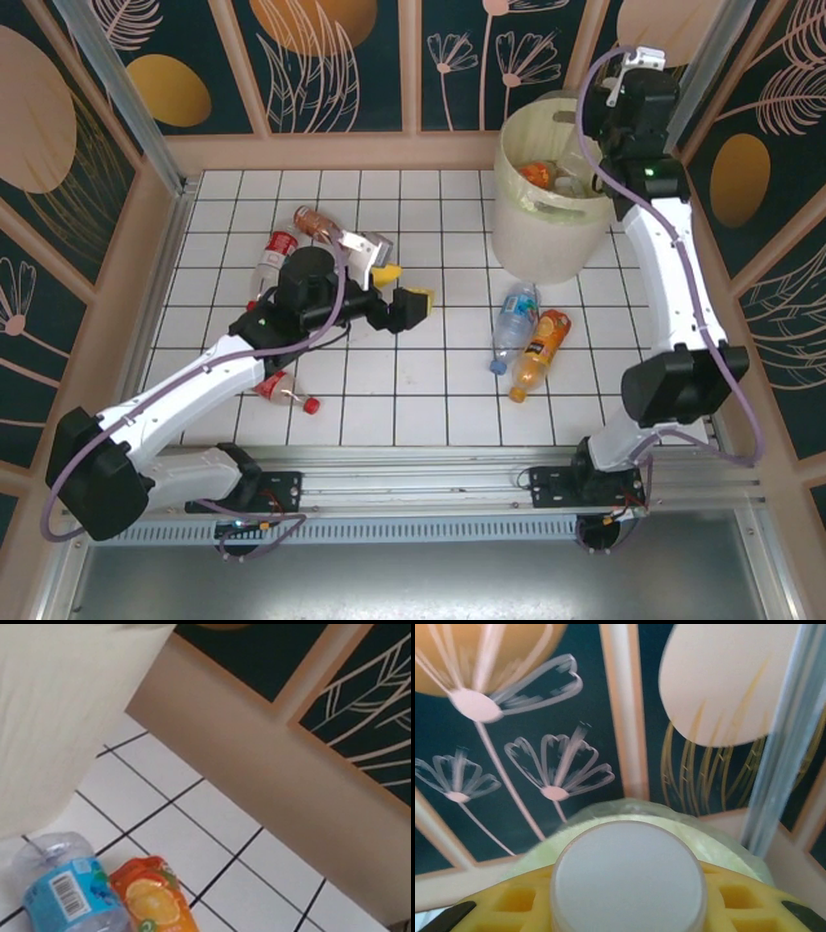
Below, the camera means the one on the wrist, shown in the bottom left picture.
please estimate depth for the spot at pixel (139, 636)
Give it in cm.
36 cm
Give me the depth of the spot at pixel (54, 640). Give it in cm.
32 cm
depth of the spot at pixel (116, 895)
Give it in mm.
390 mm
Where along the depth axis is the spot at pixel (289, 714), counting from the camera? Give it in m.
0.71 m
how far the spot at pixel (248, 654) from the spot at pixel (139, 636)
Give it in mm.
369 mm
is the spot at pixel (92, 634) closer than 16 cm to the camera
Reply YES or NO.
NO
